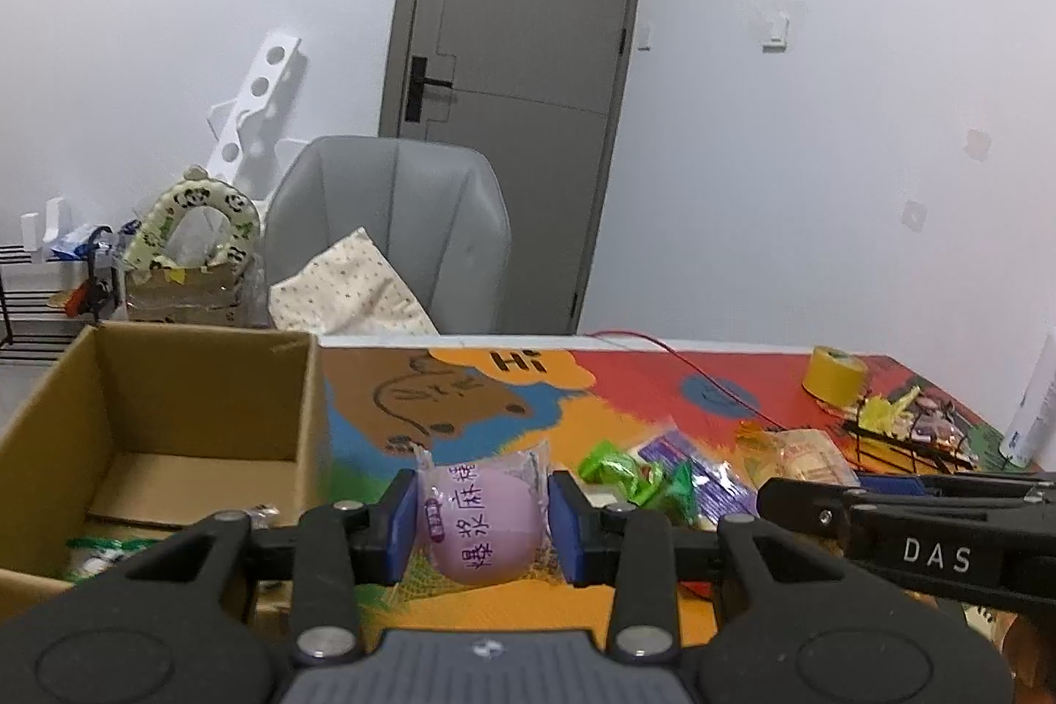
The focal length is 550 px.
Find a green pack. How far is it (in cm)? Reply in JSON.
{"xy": [630, 469], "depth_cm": 36.9}
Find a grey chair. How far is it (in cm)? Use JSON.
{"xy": [390, 232], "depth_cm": 106.7}
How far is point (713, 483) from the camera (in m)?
0.353
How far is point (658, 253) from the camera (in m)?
1.690
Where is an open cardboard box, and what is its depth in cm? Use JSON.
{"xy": [200, 393], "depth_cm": 31.7}
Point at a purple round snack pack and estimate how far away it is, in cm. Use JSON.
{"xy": [485, 524], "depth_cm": 13.4}
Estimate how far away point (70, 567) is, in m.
0.205
